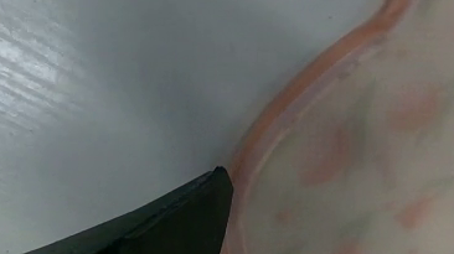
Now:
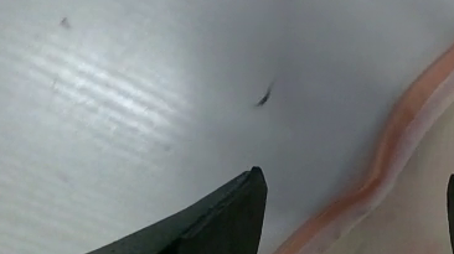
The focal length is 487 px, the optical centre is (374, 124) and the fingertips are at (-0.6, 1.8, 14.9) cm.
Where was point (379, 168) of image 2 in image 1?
[398, 1]
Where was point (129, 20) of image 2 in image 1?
out of view
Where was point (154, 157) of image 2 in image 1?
out of view
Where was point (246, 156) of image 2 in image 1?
out of view
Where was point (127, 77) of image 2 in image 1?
out of view
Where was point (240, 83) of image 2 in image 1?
out of view
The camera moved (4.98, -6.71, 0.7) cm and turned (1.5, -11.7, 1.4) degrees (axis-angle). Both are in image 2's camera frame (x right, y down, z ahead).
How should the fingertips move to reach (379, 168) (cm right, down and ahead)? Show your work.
Match in image 1: (398, 1)
Lens distortion: small
Corrected for the turn = (398, 1) rotated by (-1.5, 11.7, -1.4) degrees = (497, 9)
Parallax in y = 9 - 168 = -159 px
Pixels from centre = 9 - 124 = -115 px
Depth = (focal length × move down - pixels from centre × move ahead) / parallax = (487 × (-6.71) - (-115) × 0.7) / (-159) = (-3267.77 - (-80.5)) / (-159) = -3187.27 / (-159) = 20.0 cm
Right of the camera = (x - centre x) × depth / focal length = (379 - 374) × 20.0 / 487 = 0.2 cm
Down from the camera = (y - centre y) × depth / focal length = (168 - 124) × 20.0 / 487 = 1.8 cm
Offset = (right, down, depth) - fingertips = (0.2, 1.8, 20.0) - (-0.6, 1.8, 14.9) = (0.8, 0.0, 5.1) cm
Would the fingertips close on that exact spot? no
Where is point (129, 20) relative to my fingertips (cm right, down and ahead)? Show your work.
Match in image 1: out of view, so can't triangulate
Depth by eye ≈ 16.4 cm
Right of the camera = (x - centre x) × depth / focal length = (129 - 374) × 16.4 / 487 = -8.3 cm
Down from the camera = (y - centre y) × depth / focal length = (20 - 124) × 16.4 / 487 = -3.5 cm
Offset = (right, down, depth) - fingertips = (-8.3, -3.5, 16.4) - (-0.6, 1.8, 14.9) = (-7.7, -5.3, 1.5) cm
Would the fingertips close on that exact spot? no
